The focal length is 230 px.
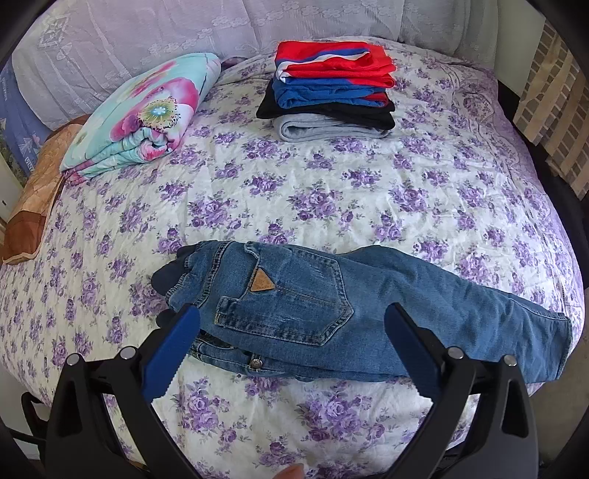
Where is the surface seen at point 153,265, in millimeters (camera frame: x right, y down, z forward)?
(-195, 33, 276)

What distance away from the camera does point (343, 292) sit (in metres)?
0.23

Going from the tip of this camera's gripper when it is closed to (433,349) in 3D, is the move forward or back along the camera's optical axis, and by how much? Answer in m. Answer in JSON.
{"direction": "back", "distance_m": 0.063}

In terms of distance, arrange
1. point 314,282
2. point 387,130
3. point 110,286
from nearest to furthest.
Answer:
point 314,282
point 110,286
point 387,130

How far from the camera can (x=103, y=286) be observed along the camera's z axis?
0.26 m

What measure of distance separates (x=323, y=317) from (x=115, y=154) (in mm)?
541

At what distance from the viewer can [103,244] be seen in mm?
298

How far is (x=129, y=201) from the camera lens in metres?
0.34

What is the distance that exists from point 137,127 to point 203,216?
0.26 m

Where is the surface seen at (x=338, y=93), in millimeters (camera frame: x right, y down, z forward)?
(83, -265, 335)

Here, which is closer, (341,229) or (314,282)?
(314,282)

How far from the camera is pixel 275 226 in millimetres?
312

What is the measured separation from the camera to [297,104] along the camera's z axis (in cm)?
35.0

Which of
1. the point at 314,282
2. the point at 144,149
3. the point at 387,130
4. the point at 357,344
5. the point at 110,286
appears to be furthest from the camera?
the point at 387,130

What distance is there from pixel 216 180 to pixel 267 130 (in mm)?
159

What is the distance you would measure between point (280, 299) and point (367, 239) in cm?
14.8

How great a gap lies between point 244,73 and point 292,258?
0.59 meters

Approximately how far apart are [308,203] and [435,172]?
26.1 cm

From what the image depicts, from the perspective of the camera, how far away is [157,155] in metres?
0.38

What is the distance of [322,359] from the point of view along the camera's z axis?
0.562 ft

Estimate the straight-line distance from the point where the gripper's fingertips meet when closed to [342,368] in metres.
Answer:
0.09

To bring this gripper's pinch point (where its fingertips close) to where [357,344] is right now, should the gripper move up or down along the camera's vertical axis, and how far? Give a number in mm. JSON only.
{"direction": "down", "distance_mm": 56}

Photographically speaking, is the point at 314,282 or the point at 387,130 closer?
the point at 314,282

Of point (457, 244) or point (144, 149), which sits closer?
point (457, 244)

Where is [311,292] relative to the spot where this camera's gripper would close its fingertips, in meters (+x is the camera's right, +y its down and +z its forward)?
(0.020, 0.015, 0.090)

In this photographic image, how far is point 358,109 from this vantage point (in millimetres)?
356

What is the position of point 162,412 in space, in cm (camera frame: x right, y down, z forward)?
(-15.7, 20.6, 18.1)
